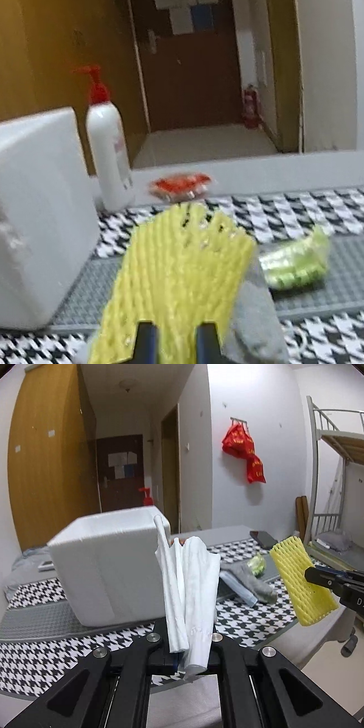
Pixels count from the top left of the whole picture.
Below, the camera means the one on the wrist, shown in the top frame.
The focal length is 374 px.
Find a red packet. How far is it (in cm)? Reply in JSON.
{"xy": [181, 186], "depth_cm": 50.4}
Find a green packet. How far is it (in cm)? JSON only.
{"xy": [297, 264], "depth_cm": 30.6}
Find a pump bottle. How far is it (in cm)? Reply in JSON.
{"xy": [108, 154], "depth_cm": 47.0}
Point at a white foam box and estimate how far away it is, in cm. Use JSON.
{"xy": [5, 243], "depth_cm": 26.6}
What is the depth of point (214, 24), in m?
3.376
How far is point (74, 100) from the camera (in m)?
1.831
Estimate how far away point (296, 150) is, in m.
2.832
